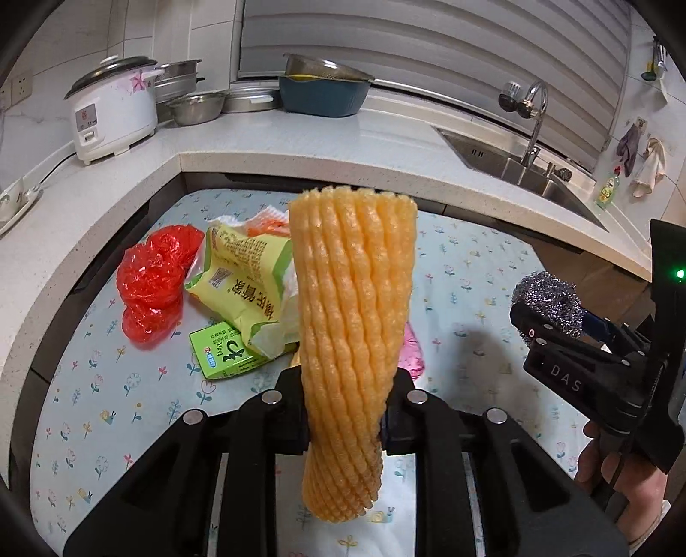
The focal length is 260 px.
| camera depth of pixel (511, 105) | 508 millimeters. |
| green carton position in the image | (225, 354) |
| green snack bag position in the image | (245, 283) |
| red plastic bag visible | Yes. |
| pixel (386, 240) depth from viewpoint | 68 millimeters. |
